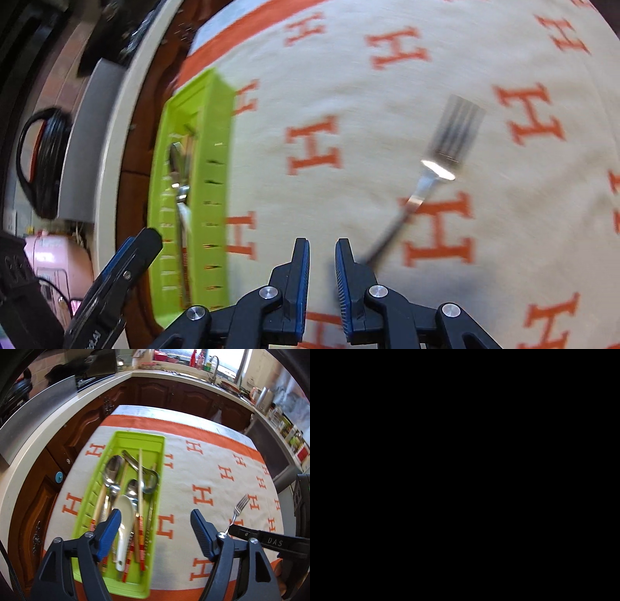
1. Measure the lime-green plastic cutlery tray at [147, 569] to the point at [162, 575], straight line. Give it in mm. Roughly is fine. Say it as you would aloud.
Forty-five millimetres.
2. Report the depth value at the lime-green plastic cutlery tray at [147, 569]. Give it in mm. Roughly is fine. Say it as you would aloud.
One hundred thirty millimetres.
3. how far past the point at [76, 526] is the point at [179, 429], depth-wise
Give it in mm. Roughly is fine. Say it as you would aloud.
Two hundred thirteen millimetres.
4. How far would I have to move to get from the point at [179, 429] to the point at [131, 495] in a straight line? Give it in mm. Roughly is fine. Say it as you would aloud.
Two hundred sixty-five millimetres.
